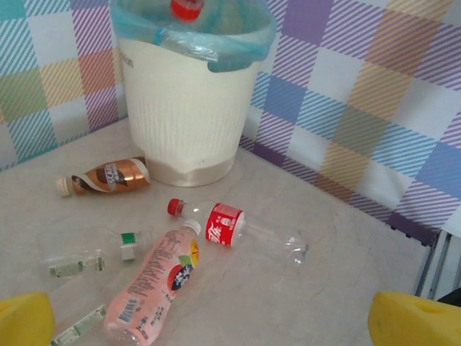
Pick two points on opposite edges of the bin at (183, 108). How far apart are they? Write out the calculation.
Actual size ≈ 23.4 cm
Edges: (125, 91), (259, 68)
Apparent size = √((259 - 125)² + (91 - 68)²) = 136 px
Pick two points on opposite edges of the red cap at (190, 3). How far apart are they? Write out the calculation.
Actual size ≈ 5.4 cm
Edges: (172, 0), (202, 6)
Apparent size = √((202 - 172)² + (6 - 0)²) = 31 px
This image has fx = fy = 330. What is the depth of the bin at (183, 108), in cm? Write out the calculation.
Distance = focal length × actual size / apparent size = 330 × 23.4 / 136 = 56.8 cm
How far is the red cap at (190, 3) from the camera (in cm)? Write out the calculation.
Distance = focal length × actual size / apparent size = 330 × 5.4 / 31 = 57.5 cm
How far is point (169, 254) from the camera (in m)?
0.455
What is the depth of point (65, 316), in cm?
40.0
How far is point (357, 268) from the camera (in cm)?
55.5
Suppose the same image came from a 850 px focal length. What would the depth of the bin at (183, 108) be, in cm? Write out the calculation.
Distance = focal length × actual size / apparent size = 850 × 23.4 / 136 = 146.2 cm
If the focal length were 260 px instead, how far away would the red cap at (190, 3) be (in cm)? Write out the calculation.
Distance = focal length × actual size / apparent size = 260 × 5.4 / 31 = 45.3 cm
